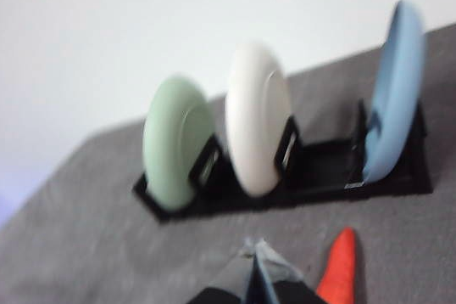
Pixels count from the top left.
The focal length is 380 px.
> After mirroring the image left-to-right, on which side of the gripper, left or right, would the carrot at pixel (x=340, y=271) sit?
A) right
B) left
B
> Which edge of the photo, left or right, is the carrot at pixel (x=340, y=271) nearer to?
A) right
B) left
A
